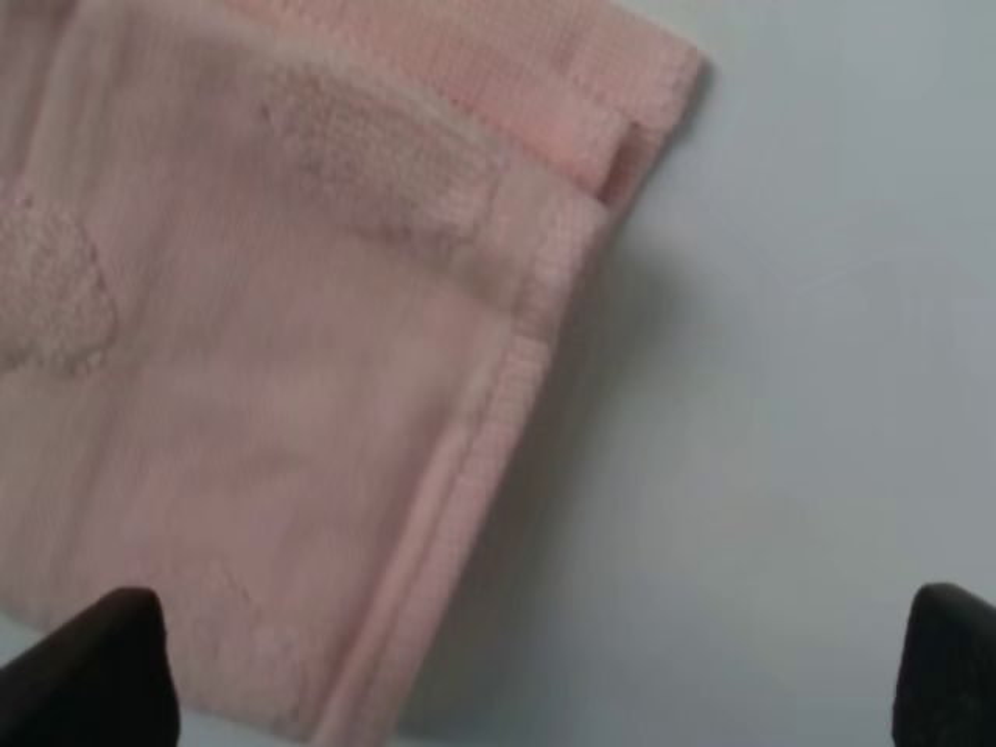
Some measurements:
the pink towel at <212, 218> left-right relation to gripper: left
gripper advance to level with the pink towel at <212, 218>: 5 cm
